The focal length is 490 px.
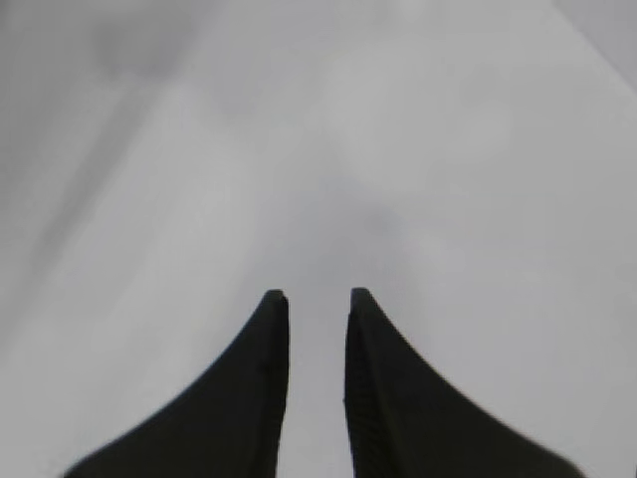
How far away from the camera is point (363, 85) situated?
0.306m

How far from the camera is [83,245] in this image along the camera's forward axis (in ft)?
0.757

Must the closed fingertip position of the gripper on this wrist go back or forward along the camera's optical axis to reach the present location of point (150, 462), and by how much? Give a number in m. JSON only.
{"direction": "back", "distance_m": 0.063}

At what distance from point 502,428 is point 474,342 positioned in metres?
0.297

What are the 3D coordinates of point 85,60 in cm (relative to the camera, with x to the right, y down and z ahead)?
(-11.1, -7.6, 23.2)

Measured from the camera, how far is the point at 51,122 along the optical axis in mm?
225

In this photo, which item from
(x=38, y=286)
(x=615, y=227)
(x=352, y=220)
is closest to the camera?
(x=38, y=286)

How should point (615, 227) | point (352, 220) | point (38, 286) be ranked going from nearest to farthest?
point (38, 286) < point (352, 220) < point (615, 227)

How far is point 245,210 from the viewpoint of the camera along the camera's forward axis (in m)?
0.268

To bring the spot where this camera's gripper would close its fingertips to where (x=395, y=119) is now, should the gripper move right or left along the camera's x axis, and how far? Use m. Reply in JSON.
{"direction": "right", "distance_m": 0.050}

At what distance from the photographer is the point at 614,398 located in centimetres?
41.9

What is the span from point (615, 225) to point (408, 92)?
0.238m

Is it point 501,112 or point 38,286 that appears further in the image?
point 501,112

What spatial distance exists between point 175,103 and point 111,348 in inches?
4.92

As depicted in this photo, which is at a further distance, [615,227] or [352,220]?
[615,227]

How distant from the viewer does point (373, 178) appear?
30.8 cm

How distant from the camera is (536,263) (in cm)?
37.8

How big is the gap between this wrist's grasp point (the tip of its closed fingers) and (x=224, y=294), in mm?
151

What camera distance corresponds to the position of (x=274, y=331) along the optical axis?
95mm

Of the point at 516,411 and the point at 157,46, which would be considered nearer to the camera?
the point at 157,46

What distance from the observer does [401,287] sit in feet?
1.040

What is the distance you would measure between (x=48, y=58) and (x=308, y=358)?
20.3 centimetres

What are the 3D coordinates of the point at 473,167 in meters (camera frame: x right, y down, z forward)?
(0.109, -0.038, 0.349)

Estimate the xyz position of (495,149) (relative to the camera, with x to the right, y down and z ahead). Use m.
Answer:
(0.128, -0.052, 0.359)

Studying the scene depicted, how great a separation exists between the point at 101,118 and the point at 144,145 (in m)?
0.023

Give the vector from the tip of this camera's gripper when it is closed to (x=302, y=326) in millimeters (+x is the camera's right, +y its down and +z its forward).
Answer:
(-10, 36, 162)

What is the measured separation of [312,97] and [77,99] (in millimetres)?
124
